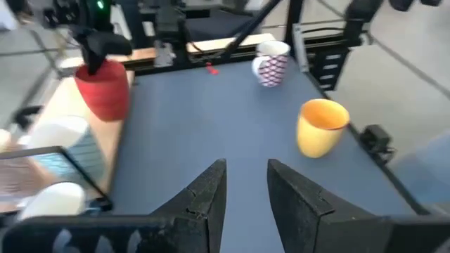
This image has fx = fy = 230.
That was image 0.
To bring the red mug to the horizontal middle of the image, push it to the right.
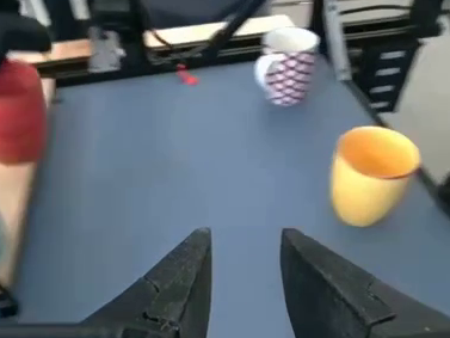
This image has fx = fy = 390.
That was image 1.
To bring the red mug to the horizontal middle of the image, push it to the right.
